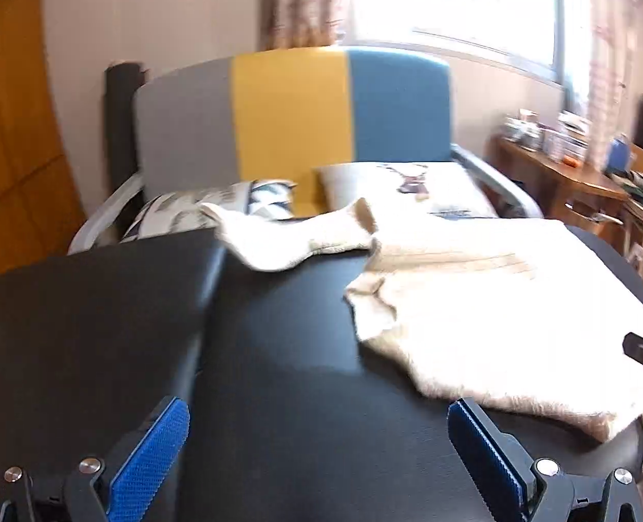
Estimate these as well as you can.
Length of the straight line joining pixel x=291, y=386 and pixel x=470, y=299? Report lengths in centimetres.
25.8 centimetres.

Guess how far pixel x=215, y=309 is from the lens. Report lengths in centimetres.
39.7 centimetres.

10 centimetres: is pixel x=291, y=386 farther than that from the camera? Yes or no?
Yes.

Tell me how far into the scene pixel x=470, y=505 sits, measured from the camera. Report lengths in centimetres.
18.5 centimetres.

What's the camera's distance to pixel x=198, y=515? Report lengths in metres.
0.186 metres.

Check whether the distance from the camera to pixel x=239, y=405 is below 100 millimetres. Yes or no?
No.

